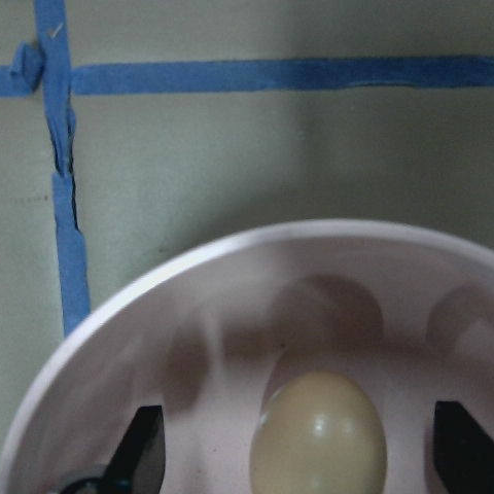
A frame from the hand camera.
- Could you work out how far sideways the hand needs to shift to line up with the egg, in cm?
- 0.5 centimeters to the right
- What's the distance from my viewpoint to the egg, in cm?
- 13.9 centimeters
